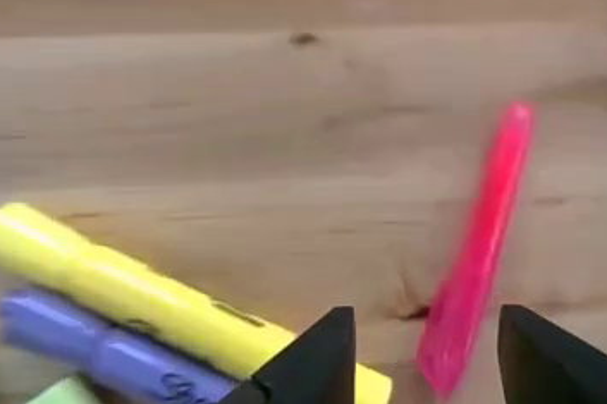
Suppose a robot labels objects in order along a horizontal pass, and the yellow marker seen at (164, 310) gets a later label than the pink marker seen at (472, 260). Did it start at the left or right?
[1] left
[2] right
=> [2] right
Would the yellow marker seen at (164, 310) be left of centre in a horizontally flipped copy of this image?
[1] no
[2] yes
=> [1] no
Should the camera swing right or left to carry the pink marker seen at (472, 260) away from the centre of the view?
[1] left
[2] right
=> [1] left
